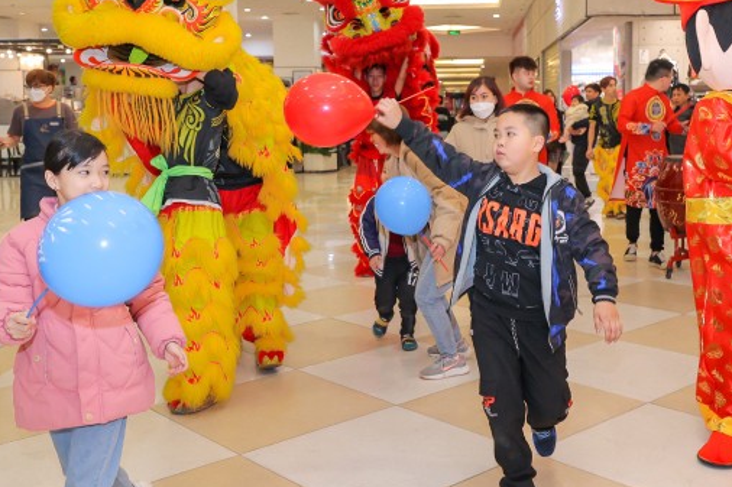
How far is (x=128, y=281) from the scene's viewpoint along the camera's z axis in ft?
5.89

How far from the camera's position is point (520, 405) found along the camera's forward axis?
247 cm

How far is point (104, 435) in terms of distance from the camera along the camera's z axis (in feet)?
6.54

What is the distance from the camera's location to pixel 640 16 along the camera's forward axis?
491 inches

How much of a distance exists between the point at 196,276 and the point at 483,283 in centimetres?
133

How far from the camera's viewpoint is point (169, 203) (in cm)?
340

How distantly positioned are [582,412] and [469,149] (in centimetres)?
125

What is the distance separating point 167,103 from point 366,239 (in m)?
1.21

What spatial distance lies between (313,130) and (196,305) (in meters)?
0.88

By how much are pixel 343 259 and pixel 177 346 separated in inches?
200

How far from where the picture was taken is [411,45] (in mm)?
5203

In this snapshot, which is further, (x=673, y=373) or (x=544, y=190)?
(x=673, y=373)

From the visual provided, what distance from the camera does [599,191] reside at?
29.5 feet

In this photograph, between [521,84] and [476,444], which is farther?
[521,84]

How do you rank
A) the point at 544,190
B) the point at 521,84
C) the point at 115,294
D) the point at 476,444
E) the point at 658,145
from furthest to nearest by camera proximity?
the point at 658,145 > the point at 521,84 > the point at 476,444 > the point at 544,190 > the point at 115,294

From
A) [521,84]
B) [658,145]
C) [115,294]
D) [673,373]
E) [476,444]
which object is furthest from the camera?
[658,145]

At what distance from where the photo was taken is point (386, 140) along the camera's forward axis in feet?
12.7

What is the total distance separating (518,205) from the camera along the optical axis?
244 cm

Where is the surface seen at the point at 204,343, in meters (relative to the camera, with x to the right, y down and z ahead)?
(-0.63, 0.39, 3.38)

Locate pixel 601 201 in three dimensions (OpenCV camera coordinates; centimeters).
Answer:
(316, -56, 1127)

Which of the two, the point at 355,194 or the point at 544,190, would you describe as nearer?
the point at 544,190

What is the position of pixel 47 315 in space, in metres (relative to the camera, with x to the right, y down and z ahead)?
(-0.72, 0.16, 1.96)

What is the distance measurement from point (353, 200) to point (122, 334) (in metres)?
3.62
